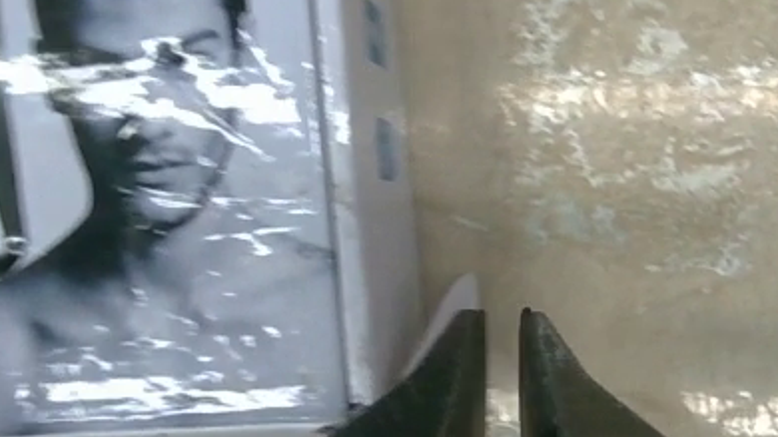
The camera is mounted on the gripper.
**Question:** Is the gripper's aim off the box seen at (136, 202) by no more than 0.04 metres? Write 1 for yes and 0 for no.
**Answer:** 0

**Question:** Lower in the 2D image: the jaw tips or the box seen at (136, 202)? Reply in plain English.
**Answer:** The jaw tips are lower in the 2D image.

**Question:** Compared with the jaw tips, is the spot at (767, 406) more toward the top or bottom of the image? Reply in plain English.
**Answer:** The spot at (767, 406) is nearer the bottom of the image than the jaw tips.

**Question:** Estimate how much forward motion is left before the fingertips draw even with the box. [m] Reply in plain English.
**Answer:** Approx. 0.035 metres.

